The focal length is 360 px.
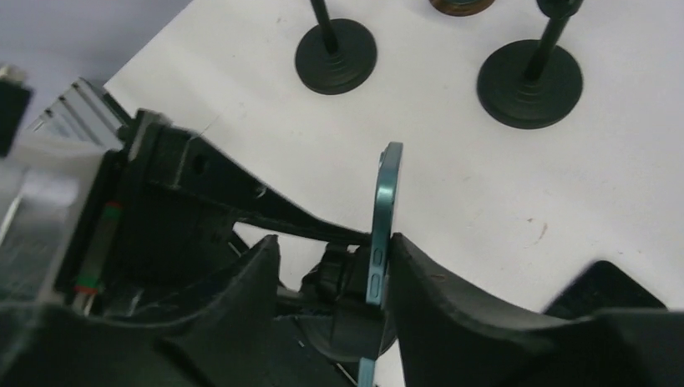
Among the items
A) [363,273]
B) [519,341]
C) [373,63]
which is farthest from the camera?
[373,63]

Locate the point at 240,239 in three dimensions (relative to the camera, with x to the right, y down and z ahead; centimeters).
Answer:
(-12.6, 5.8, 44.5)

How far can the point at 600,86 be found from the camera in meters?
0.410

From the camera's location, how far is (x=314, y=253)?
1.380ft

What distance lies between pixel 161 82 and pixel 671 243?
67.0 cm

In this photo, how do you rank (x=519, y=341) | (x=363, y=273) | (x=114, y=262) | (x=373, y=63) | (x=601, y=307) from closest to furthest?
1. (x=519, y=341)
2. (x=114, y=262)
3. (x=363, y=273)
4. (x=601, y=307)
5. (x=373, y=63)

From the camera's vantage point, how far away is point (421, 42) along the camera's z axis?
0.477 metres

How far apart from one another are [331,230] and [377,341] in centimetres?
5.9

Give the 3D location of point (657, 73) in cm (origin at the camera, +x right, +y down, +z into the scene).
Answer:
(34.9, -13.3, 40.0)

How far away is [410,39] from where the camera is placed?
483 millimetres

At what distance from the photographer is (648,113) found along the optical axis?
389 mm

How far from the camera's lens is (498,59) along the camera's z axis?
0.431m

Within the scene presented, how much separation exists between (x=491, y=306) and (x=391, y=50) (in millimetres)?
463

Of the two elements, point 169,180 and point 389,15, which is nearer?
point 169,180

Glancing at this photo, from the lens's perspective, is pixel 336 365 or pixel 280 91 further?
pixel 280 91

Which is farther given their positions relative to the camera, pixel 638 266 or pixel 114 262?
pixel 638 266

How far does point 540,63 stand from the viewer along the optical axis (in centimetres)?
38.6

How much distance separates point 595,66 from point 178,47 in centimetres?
58.1

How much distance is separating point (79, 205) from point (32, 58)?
61.9 cm

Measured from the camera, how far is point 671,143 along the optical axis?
0.375 meters

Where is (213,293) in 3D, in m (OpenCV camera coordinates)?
(-0.032, 0.025, 0.089)

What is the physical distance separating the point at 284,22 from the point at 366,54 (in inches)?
6.05

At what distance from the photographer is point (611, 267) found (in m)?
0.349
